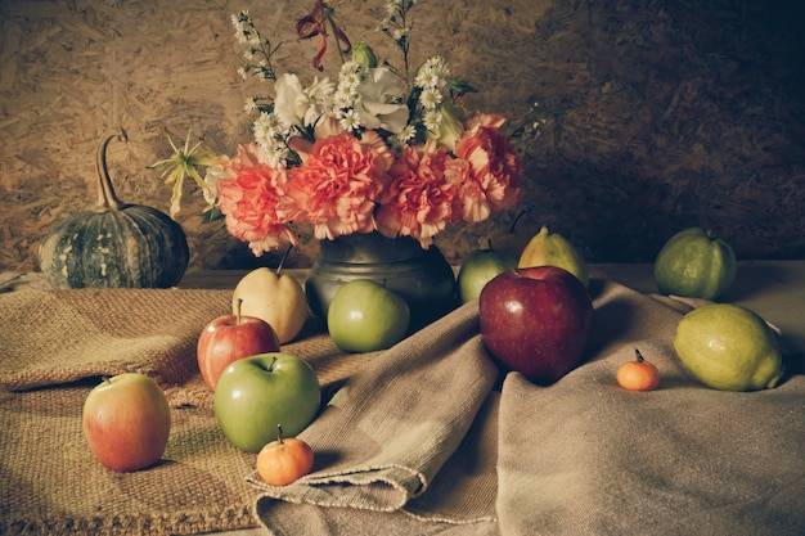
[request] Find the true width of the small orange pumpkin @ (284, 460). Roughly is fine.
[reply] 4 centimetres
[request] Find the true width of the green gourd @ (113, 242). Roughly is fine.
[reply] 14 centimetres
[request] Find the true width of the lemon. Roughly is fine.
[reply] 6 centimetres
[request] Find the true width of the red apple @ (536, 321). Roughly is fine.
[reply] 9 centimetres
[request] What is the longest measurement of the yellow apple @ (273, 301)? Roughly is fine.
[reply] 7 centimetres
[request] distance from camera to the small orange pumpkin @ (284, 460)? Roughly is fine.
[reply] 80 centimetres
